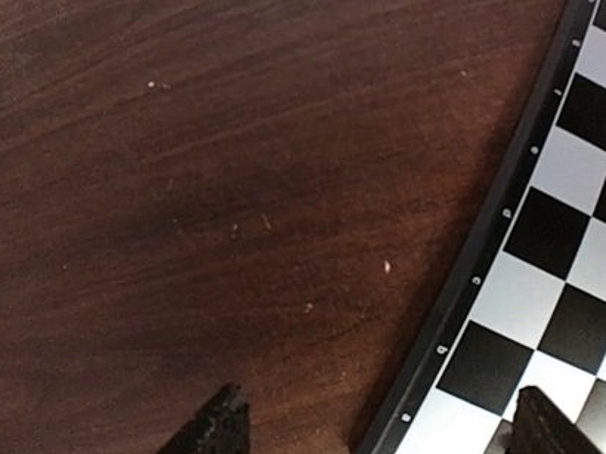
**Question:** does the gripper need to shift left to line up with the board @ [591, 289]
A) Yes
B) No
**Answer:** B

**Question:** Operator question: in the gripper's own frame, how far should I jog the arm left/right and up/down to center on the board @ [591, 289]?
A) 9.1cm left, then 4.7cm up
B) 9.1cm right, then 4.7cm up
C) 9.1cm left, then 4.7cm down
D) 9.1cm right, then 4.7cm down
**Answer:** D

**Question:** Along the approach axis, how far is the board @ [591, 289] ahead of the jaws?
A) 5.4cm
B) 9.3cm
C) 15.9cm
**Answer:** B

